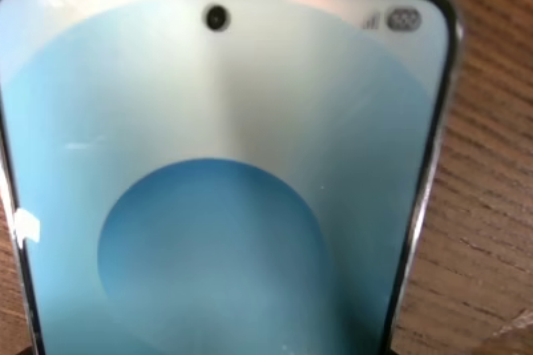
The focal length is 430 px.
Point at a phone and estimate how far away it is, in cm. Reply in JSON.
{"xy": [218, 107], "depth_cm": 6.8}
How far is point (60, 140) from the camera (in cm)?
7.0
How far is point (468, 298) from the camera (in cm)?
9.0
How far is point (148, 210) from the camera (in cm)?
7.4
